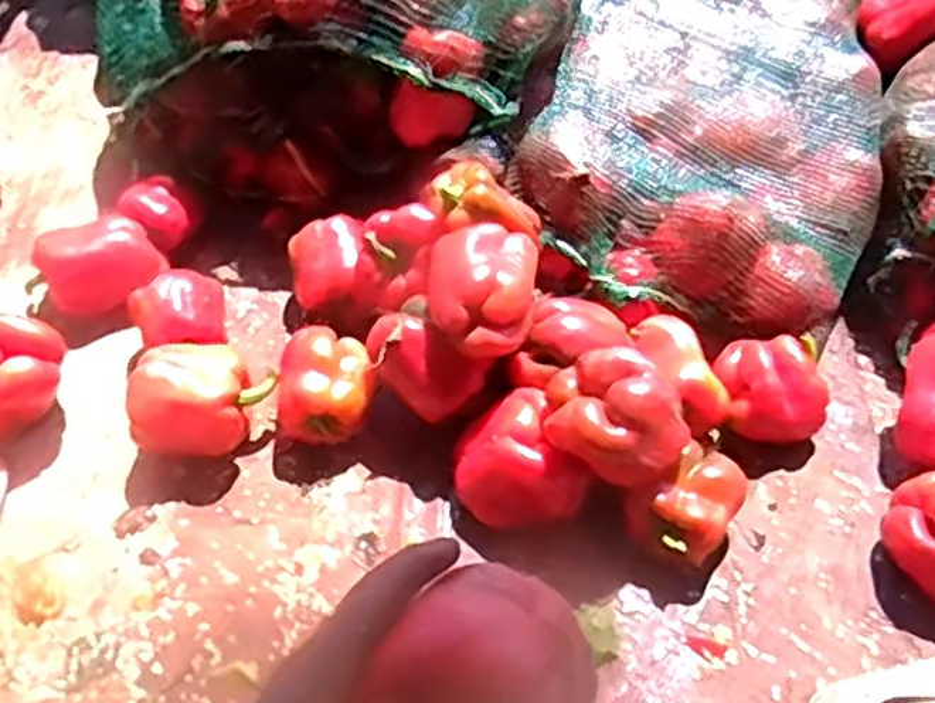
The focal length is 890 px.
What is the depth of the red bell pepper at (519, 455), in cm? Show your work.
Endpoints: (502, 398), (571, 517)
True span ≈ 11.7 cm
Span in the image = sqrt((571 - 502)^2 + (517 - 398)^2) = 138 px
Depth = focal length * true span / span in the image = 890 * 11.7 / 138 = 75.5 cm
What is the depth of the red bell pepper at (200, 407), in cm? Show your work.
Endpoints: (126, 384), (276, 384)
True span ≈ 13.5 cm
Span in the image = 276 - 126 = 150 px
Depth = focal length * true span / span in the image = 890 * 13.5 / 150 = 80.1 cm
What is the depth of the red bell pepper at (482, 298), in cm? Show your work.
Endpoints: (483, 222), (483, 358)
True span ≈ 11.6 cm
Span in the image = 358 - 222 = 136 px
Depth = focal length * true span / span in the image = 890 * 11.6 / 136 = 75.9 cm
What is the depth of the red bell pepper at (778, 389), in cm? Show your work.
Endpoints: (721, 383), (827, 383)
True span ≈ 9.7 cm
Span in the image = 827 - 721 = 106 px
Depth = focal length * true span / span in the image = 890 * 9.7 / 106 = 81.4 cm
